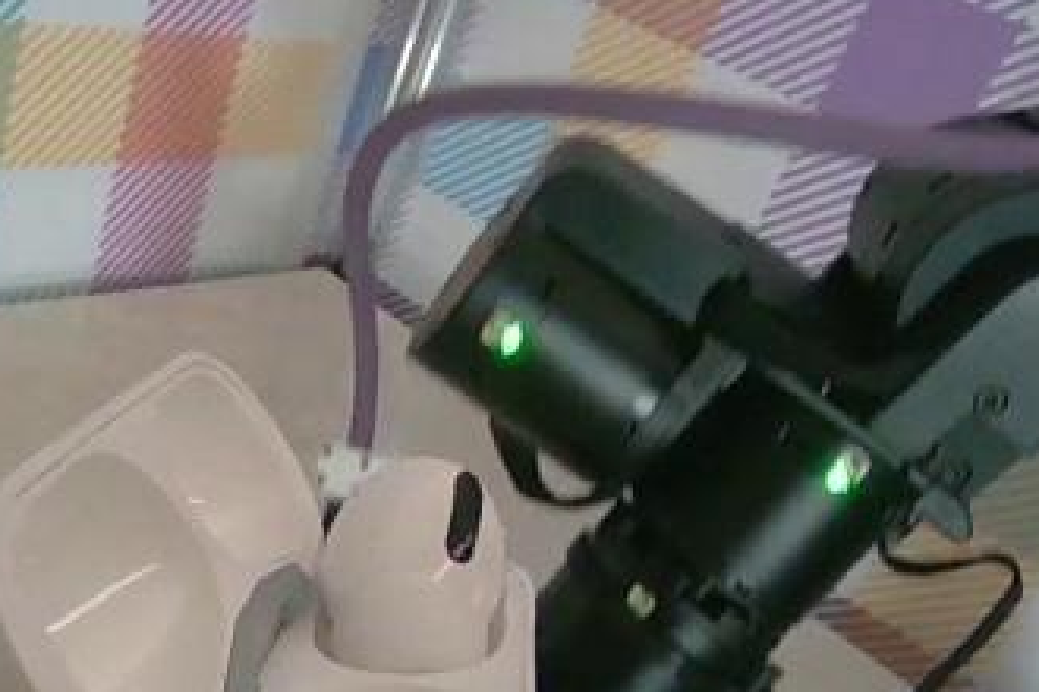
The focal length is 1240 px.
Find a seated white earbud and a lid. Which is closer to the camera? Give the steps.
Seated white earbud: pixel (414, 567), depth ~ 9.3 cm
Lid: pixel (70, 684), depth ~ 6.4 cm
Comparison: 6.4 < 9.3
Closer: lid
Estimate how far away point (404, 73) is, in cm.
94.4
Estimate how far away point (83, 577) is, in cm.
7.5
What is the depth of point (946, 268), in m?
0.256
